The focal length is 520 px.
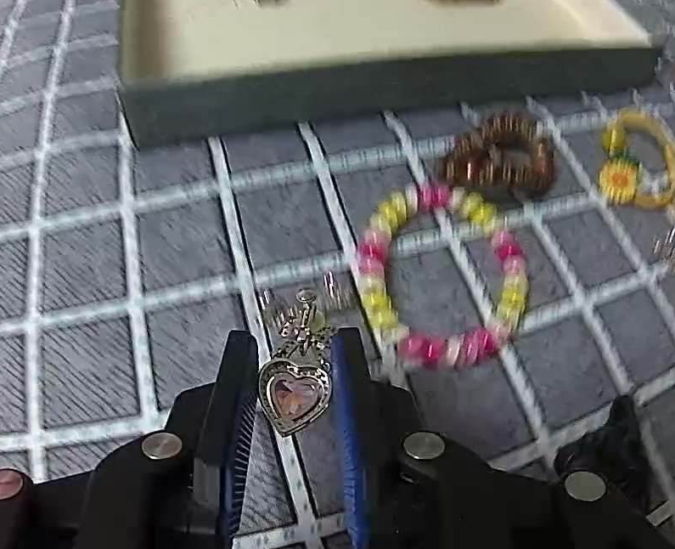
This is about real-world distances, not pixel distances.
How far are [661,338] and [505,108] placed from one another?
0.430 feet

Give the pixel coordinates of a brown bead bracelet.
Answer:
(500,159)

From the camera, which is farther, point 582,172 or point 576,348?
point 582,172

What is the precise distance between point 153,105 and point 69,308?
8.4 cm

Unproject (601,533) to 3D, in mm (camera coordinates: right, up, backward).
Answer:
(37, -37, -60)

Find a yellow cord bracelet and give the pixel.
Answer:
[640,161]

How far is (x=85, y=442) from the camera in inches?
5.68

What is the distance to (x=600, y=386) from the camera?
167mm

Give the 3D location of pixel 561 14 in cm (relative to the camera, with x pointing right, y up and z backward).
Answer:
(15.6, 16.9, -29.9)

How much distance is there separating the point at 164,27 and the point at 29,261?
0.505 ft

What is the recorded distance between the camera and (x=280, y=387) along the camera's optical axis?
0.143 meters

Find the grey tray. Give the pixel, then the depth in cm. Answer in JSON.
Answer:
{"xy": [375, 106], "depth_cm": 22.2}

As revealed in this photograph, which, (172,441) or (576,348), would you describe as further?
(576,348)

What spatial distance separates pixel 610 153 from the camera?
0.742 ft

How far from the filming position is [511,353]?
17.3 centimetres

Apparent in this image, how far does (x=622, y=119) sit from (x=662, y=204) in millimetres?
56

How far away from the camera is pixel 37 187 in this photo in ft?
0.632

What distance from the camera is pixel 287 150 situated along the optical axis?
8.34 inches

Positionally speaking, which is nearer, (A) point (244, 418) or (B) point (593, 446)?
(A) point (244, 418)

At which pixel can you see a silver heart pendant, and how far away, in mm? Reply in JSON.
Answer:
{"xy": [295, 393], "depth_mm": 143}

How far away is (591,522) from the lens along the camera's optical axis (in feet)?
0.206
